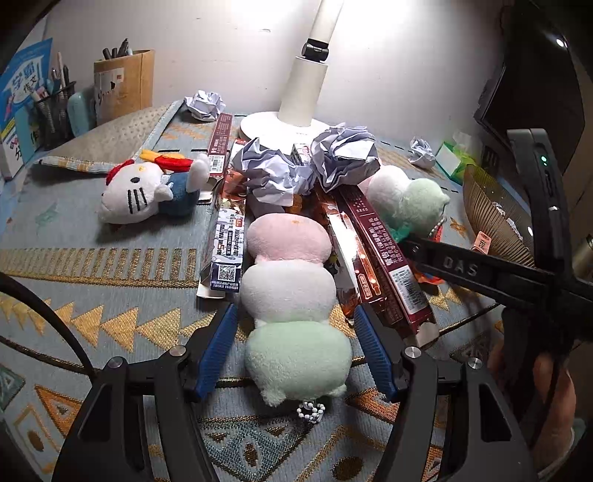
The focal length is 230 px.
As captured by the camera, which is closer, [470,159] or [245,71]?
[245,71]

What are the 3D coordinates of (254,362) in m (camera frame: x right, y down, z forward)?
(-0.017, 0.049, 0.088)

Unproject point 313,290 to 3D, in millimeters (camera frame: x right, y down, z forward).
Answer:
(10, 22, 116)

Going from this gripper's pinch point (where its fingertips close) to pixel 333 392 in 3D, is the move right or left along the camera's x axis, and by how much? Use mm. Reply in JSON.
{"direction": "right", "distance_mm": 18}

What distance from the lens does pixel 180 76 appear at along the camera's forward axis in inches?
9.60

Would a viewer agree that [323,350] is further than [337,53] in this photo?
No

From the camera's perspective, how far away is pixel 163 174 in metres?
0.148

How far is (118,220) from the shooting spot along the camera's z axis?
0.401 ft

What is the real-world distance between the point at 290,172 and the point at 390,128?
14.23 inches

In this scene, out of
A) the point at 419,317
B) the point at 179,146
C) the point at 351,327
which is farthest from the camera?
the point at 179,146

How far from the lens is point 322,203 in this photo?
164 mm

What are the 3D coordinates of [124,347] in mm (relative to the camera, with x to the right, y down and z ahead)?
(-94, 55, 92)

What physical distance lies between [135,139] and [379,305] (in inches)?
11.61

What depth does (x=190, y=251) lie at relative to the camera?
0.143 meters

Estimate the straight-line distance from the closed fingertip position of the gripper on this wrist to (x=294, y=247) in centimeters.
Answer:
3.5

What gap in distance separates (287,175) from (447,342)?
0.602 ft

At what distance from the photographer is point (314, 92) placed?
25.3 cm

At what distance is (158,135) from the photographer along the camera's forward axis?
217mm

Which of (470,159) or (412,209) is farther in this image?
(470,159)

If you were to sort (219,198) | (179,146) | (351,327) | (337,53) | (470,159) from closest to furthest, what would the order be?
(351,327)
(219,198)
(179,146)
(337,53)
(470,159)

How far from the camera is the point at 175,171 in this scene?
15.3 centimetres

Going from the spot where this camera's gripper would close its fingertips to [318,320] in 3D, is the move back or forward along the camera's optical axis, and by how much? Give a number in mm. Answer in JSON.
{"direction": "back", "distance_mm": 18}

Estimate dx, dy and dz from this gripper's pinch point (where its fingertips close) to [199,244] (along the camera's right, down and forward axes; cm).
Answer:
(-6.6, -3.7, 1.9)

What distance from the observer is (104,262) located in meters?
0.117

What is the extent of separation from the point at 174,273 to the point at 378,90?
16.81 inches

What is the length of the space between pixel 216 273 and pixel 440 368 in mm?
119

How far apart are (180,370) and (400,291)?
0.122 m
